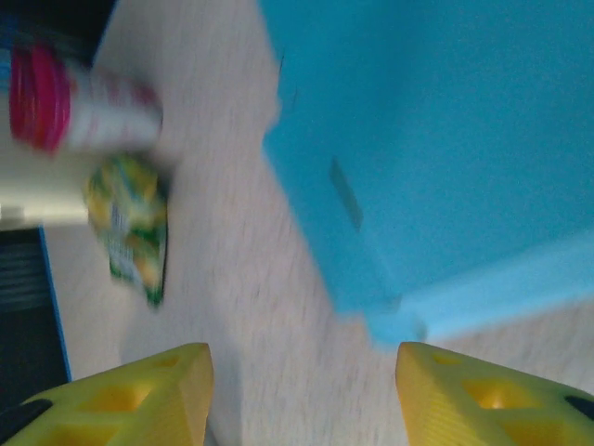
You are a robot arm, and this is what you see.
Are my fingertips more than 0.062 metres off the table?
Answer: yes
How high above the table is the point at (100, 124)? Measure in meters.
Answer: 0.060 metres
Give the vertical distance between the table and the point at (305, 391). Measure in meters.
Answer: 0.000 metres
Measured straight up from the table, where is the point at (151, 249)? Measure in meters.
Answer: 0.020 metres
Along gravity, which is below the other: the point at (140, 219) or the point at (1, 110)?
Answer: the point at (140, 219)
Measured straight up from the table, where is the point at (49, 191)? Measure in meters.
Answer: 0.082 metres
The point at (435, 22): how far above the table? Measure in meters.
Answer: 0.000 metres
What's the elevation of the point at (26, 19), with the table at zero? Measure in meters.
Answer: 0.068 metres
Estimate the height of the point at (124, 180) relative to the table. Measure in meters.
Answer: 0.041 metres
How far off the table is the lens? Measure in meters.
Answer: 0.185 metres
